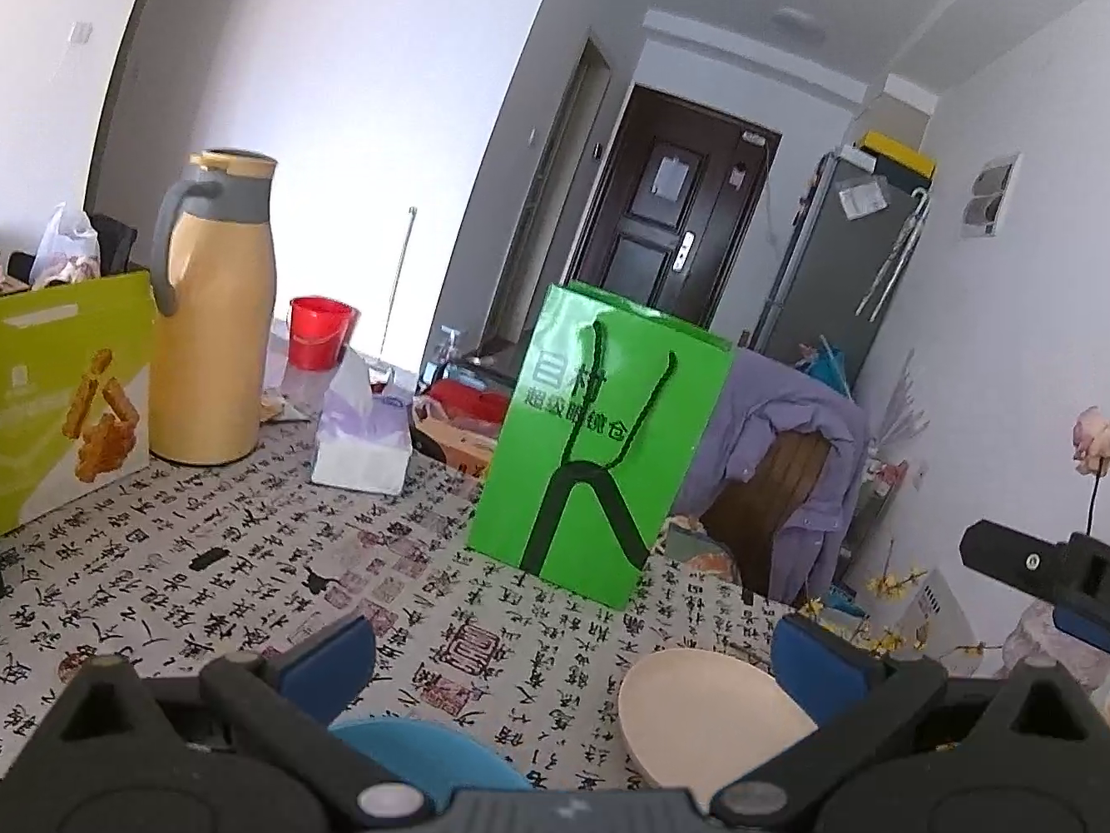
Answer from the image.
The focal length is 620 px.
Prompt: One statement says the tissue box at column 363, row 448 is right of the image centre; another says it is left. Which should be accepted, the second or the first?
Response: the second

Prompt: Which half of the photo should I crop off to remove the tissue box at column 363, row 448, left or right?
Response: left

